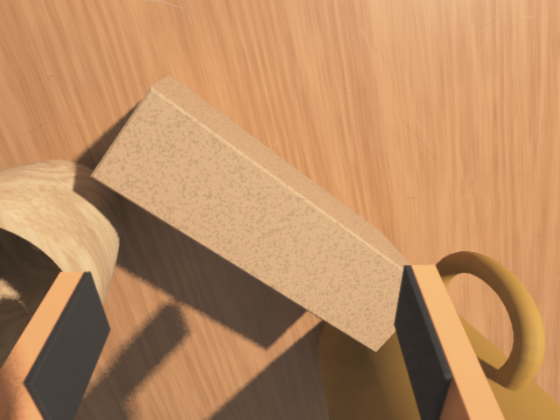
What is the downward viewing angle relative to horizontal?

68 degrees

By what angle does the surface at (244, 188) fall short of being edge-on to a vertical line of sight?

90 degrees

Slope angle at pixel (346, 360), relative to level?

85 degrees

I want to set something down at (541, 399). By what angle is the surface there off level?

87 degrees

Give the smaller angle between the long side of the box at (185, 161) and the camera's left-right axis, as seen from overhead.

38 degrees

